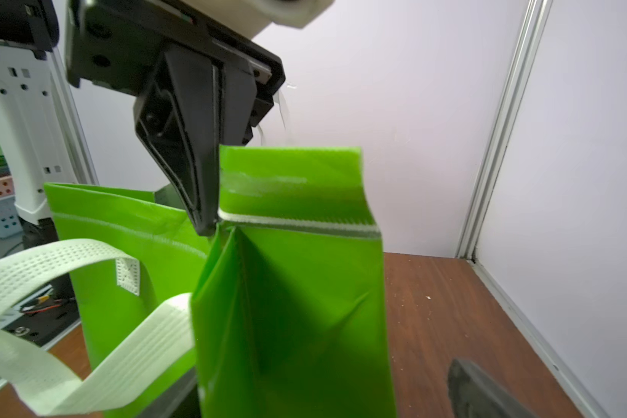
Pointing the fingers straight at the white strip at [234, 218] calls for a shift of 3 cm to the left and 5 cm up.
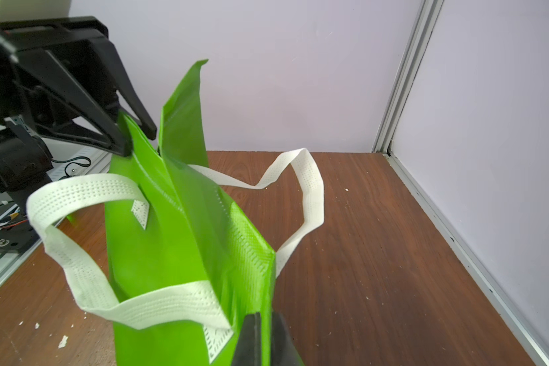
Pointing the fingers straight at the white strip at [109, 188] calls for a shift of 9 cm to the left and 3 cm up.
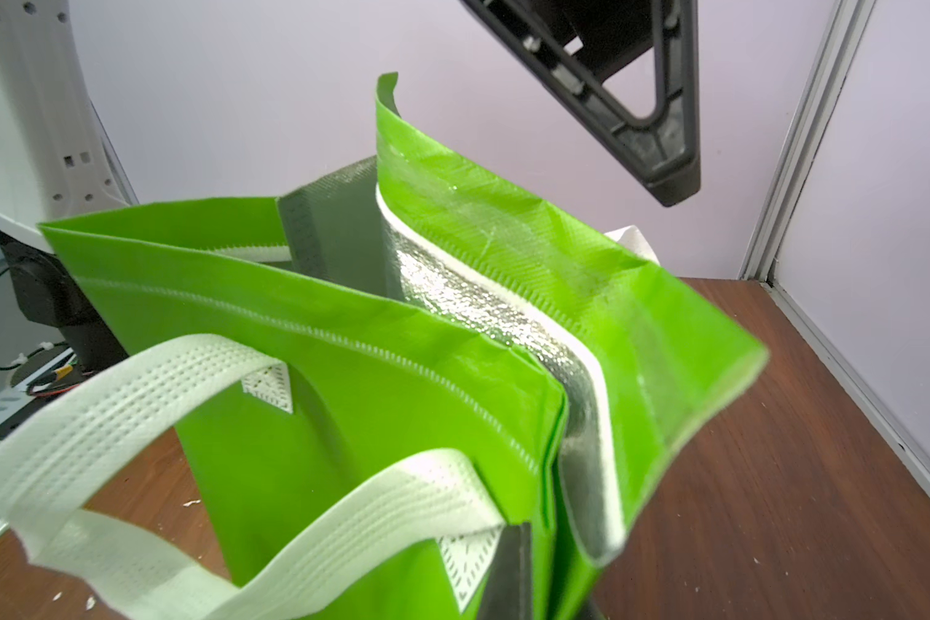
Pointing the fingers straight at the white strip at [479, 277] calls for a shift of 1 cm to the left and 5 cm up.
